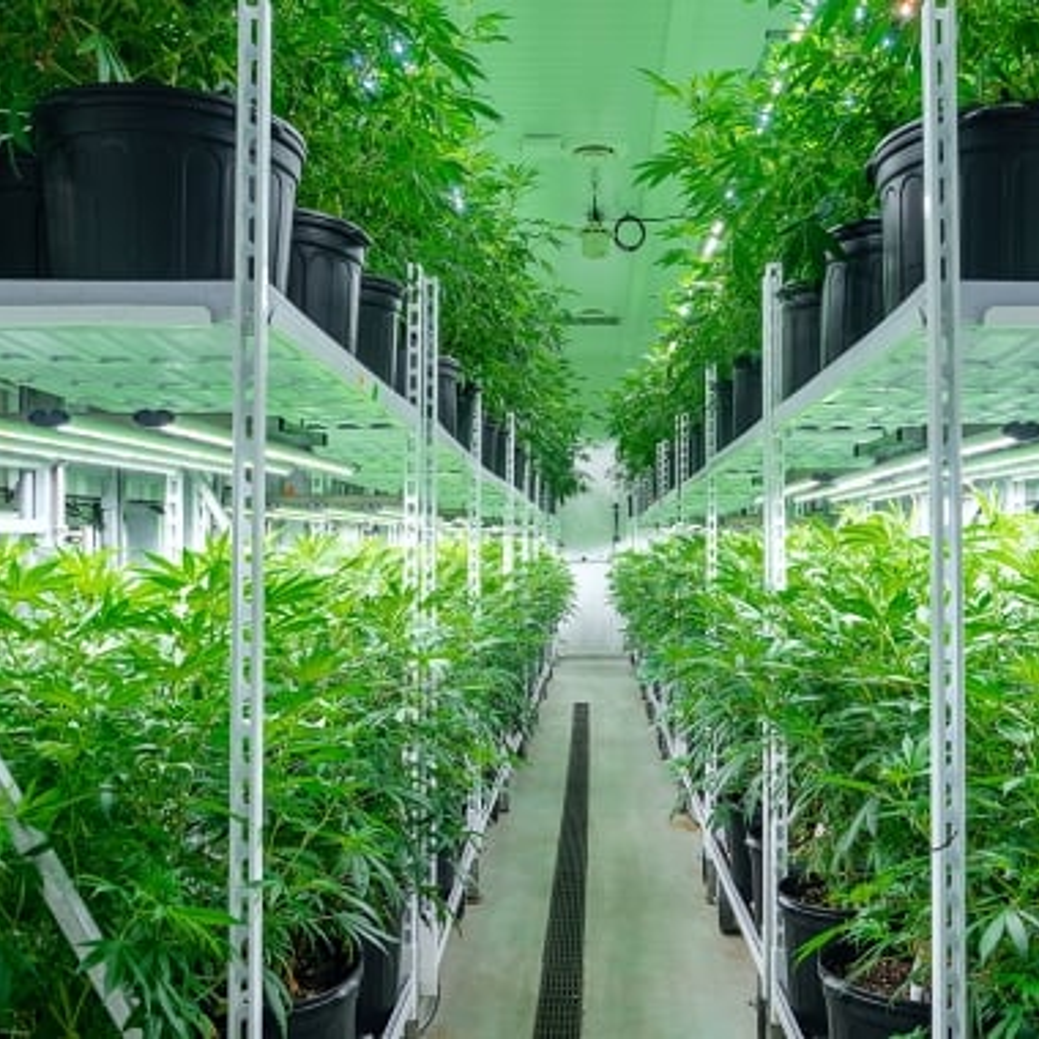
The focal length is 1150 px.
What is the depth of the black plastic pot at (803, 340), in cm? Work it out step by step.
Endpoints: (798, 284), (800, 388)
Real size ≈ 28.6 cm
Size in the image = sqrt((800 - 798)^2 + (388 - 284)^2) = 104 px
Depth = focal length * real size / size in the image = 1150 * 28.6 / 104 = 316.2 cm
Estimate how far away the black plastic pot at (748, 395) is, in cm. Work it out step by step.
Endpoints: (743, 353), (743, 434)
Real size ≈ 30.0 cm
Size in the image = 434 - 353 = 81 px
Depth = focal length * real size / size in the image = 1150 * 30.0 / 81 = 425.9 cm
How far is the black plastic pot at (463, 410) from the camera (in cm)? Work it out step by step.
Endpoints: (473, 382), (459, 442)
Real size ≈ 28.1 cm
Size in the image = sqrt((473 - 459)^2 + (442 - 382)^2) = 62 px
Depth = focal length * real size / size in the image = 1150 * 28.1 / 62 = 521.2 cm
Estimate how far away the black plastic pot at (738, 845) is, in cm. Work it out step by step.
Endpoints: (742, 806), (742, 900)
Real size ≈ 27.6 cm
Size in the image = 900 - 806 = 94 px
Depth = focal length * real size / size in the image = 1150 * 27.6 / 94 = 337.7 cm
